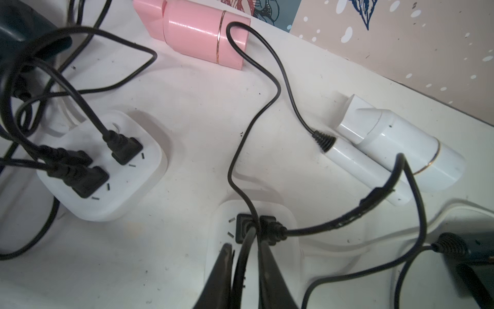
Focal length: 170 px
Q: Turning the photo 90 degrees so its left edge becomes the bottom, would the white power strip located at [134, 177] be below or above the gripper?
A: below
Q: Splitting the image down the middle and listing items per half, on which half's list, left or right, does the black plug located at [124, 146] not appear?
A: right
